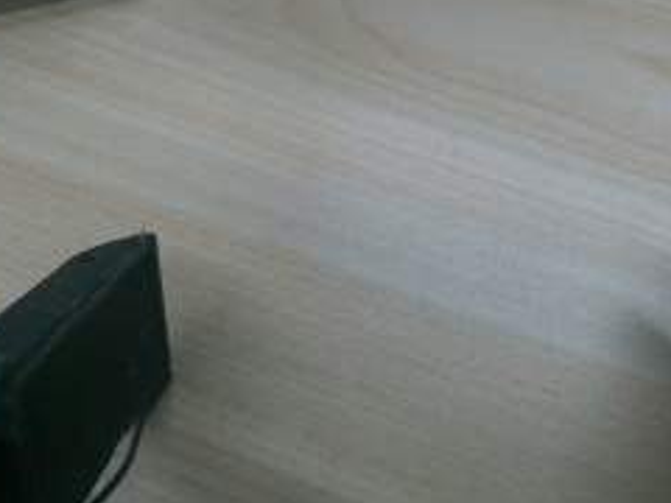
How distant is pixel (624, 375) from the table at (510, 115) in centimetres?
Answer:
5.5
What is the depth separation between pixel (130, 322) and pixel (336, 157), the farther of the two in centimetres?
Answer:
4.1
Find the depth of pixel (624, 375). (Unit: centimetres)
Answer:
9.9
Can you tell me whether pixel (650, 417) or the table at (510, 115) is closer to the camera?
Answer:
pixel (650, 417)
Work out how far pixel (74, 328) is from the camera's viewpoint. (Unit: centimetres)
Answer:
6.7
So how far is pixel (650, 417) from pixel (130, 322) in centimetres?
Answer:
8.0
